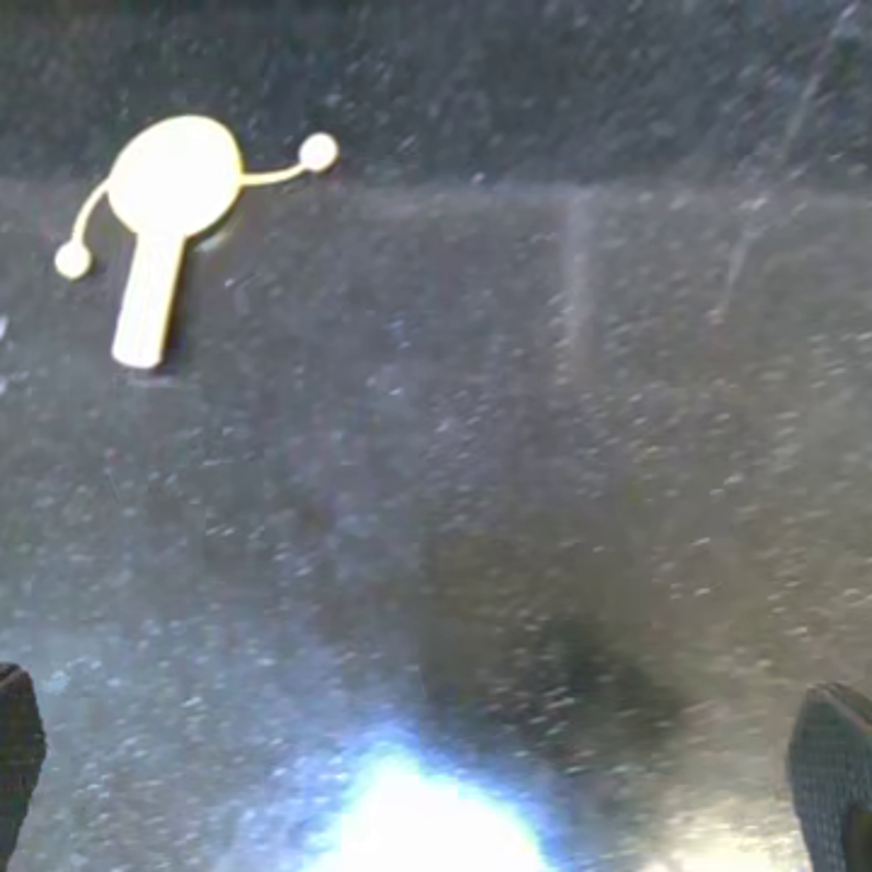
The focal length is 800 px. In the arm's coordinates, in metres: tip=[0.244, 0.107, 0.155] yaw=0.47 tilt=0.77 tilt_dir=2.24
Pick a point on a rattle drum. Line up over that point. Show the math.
Rattle drum: pixel (161, 226)
Spot straight below the gripper: (510, 666)
Error right in the image ≈ -0.127 m
Error up in the image ≈ 0.153 m
Image right, in the arm's axes = (cos(yaw), sin(yaw)) = (cos(0.47), sin(0.47)) = (0.892, 0.453)
Image up, in the arm's axes = (-sin(yaw), cos(yaw)) = (-0.453, 0.892)
Move = error right * image right + error up * image up = -0.127 * (0.892, 0.453) + 0.153 * (-0.453, 0.892) = (-0.183, 0.079) m
New position = tip + move = (0.244, 0.107) + (-0.183, 0.079) = (0.061, 0.186) m
Distance to move = sqrt((-0.183)^2 + 0.079^2) = 0.199 m
Lined up already (within 0.02 m)? 0.199 >= 0.02, so no
